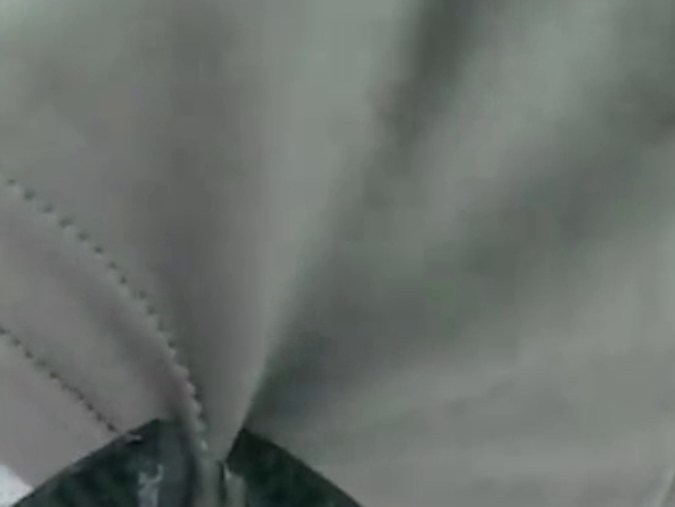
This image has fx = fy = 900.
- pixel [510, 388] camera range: 5 inches
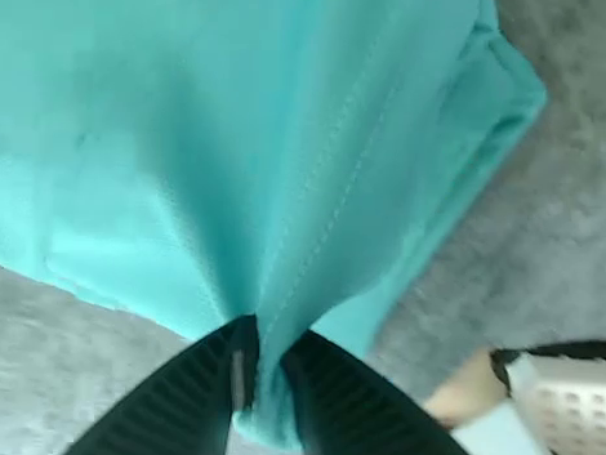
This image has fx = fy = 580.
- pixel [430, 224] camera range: 7 inches
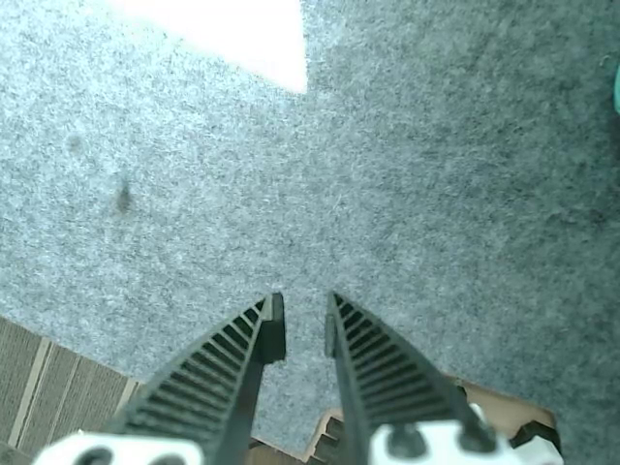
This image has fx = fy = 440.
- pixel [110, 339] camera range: 10 inches
